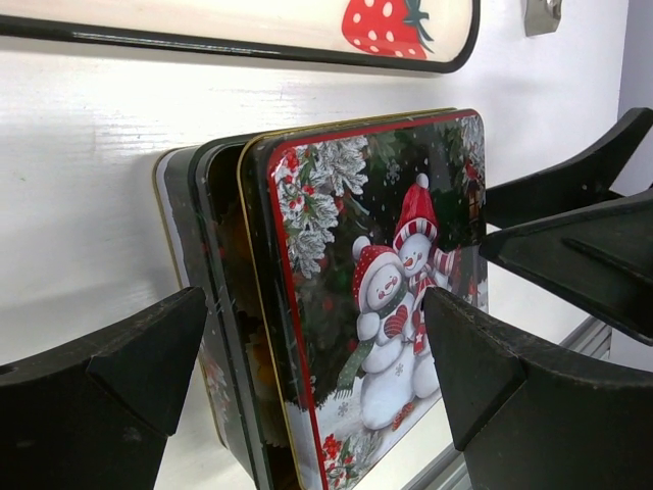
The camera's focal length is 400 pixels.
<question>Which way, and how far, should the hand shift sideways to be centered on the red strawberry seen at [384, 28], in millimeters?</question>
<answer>41 to the right</answer>
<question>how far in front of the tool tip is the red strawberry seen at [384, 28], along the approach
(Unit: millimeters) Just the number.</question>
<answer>186</answer>
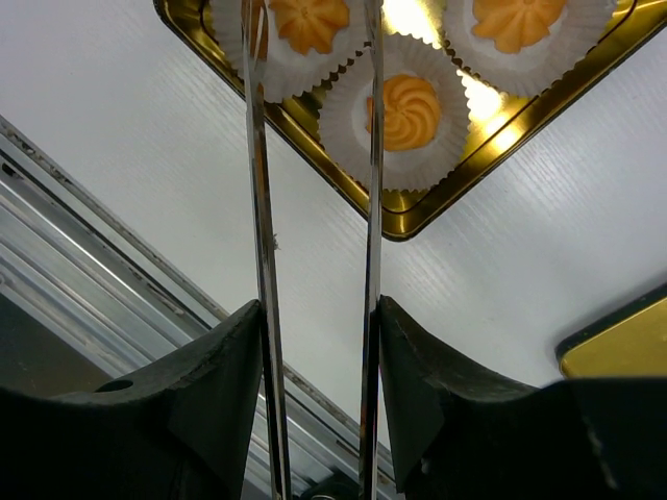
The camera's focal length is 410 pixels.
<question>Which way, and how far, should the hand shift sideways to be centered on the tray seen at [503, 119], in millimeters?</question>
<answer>99 to the right</answer>
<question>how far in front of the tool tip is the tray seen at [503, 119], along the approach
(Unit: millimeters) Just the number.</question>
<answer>119</answer>
